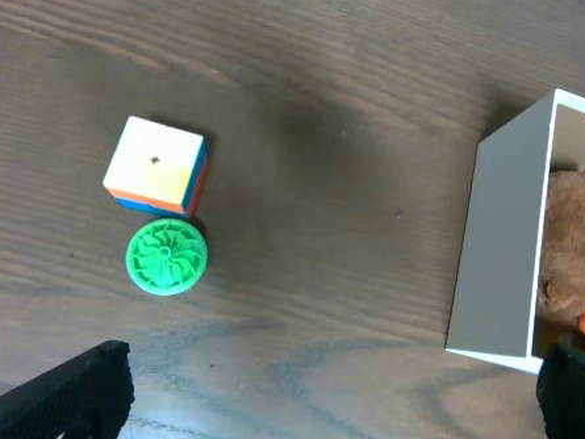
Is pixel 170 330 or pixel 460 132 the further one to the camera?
pixel 460 132

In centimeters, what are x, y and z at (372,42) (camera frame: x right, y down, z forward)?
(7.4, -16.3, 38.5)

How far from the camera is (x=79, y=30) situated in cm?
34.9

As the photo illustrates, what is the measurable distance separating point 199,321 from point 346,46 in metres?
0.264

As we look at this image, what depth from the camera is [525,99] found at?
395 mm

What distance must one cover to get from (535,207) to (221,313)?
22.5 centimetres

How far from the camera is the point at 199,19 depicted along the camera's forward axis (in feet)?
1.200

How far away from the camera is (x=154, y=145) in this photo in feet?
0.927

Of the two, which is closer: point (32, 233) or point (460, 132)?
point (32, 233)

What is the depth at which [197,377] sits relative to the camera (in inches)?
11.91

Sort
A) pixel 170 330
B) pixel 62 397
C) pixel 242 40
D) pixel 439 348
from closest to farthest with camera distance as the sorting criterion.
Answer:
pixel 62 397, pixel 170 330, pixel 439 348, pixel 242 40

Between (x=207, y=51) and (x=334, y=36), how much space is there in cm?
11.4

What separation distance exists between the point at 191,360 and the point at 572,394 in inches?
10.39

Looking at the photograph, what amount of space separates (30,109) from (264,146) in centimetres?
17.3

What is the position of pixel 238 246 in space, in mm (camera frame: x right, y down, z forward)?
(-40, 20, 327)

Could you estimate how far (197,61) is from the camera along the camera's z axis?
1.170ft

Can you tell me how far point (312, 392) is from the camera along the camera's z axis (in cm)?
31.0

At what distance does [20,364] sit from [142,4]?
0.939ft

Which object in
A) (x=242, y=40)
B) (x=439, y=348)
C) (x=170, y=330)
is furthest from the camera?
(x=242, y=40)

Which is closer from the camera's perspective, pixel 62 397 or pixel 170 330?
pixel 62 397

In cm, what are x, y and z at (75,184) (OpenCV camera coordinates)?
(-15.5, -2.5, 32.1)

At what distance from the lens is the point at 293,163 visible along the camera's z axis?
347 millimetres

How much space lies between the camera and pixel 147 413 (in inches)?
11.56
